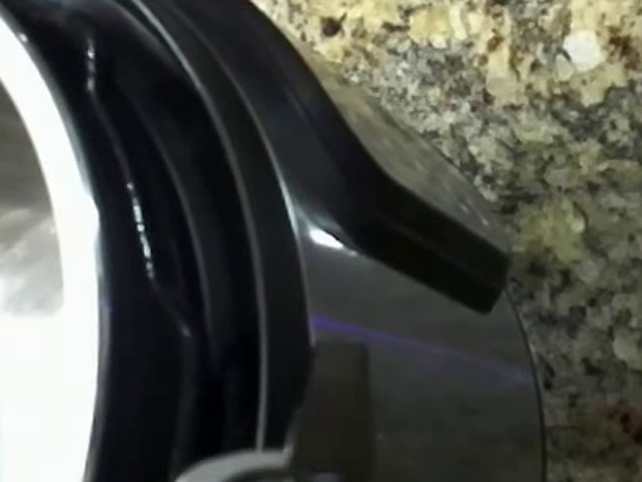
Operator: In terms of depth, which comes first from the camera: the point at x=606, y=385 or the point at x=386, y=418? Reply in plain English.
Robot: In this photo, of the point at x=606, y=385 and the point at x=386, y=418, the one closer to the camera is the point at x=386, y=418.
Operator: How much more distant than the point at x=333, y=379 is the point at x=616, y=96? (Unit: metres) Reply in plain English.
Robot: The point at x=616, y=96 sits deeper in the scene than the point at x=333, y=379, by 0.245 m.
Operator: Farther one, the point at x=432, y=233 or the point at x=504, y=175? Reply in plain English.
Robot: When the point at x=432, y=233 and the point at x=504, y=175 are compared by camera distance, the farther is the point at x=504, y=175.
Operator: What's the depth of the point at x=124, y=30 in this frame? (Unit: metres) Reply in plain English.
Robot: Measured from the camera, the point at x=124, y=30 is 0.248 m away.
